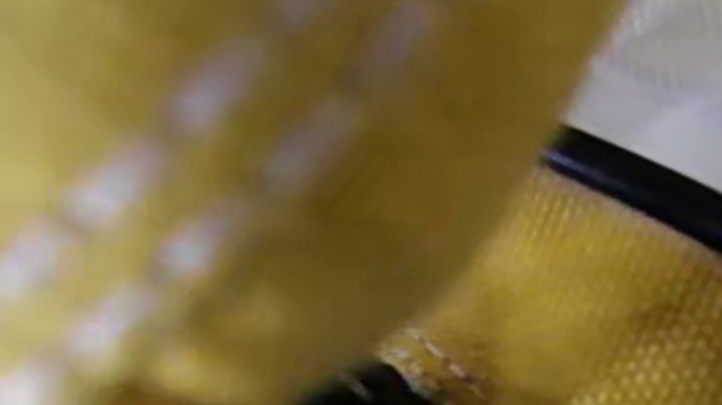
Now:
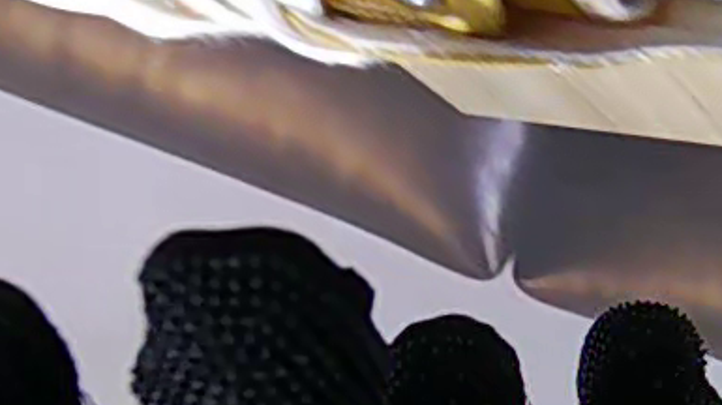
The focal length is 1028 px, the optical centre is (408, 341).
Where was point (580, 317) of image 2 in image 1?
out of view
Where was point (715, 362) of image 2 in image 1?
out of view
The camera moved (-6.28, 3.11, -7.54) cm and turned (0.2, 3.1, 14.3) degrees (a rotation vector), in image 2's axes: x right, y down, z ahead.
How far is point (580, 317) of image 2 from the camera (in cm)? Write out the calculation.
Match in image 1: out of view, so can't triangulate
Depth ≈ 43.0 cm
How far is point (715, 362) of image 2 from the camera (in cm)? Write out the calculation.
Match in image 1: out of view, so can't triangulate
Depth ≈ 45.1 cm
